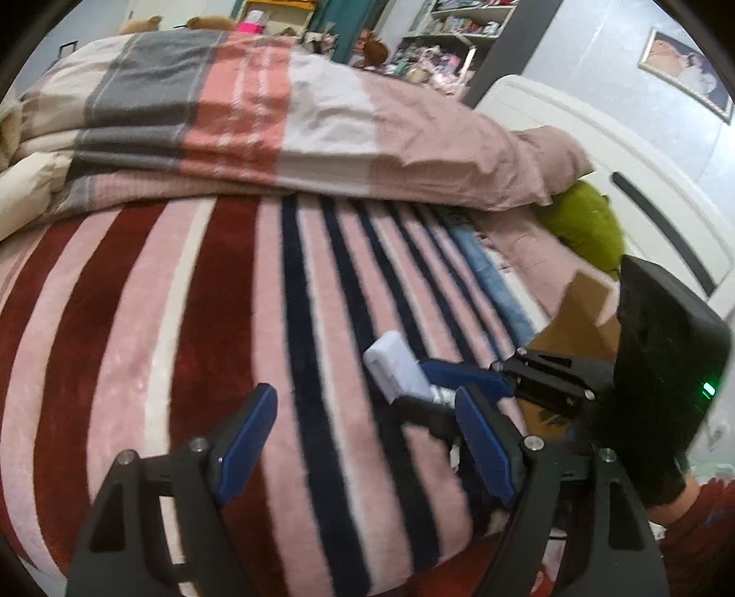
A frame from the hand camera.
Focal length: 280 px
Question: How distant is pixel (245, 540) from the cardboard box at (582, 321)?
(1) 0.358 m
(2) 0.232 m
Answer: (1)

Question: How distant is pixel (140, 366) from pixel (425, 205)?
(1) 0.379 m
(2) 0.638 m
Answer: (2)

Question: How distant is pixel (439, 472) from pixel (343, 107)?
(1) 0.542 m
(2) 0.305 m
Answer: (1)

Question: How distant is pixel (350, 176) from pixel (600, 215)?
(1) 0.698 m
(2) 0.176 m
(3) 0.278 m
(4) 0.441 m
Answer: (1)

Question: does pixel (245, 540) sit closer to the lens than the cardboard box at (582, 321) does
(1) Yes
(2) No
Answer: (1)

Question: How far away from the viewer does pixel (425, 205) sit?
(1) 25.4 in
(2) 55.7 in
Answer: (1)

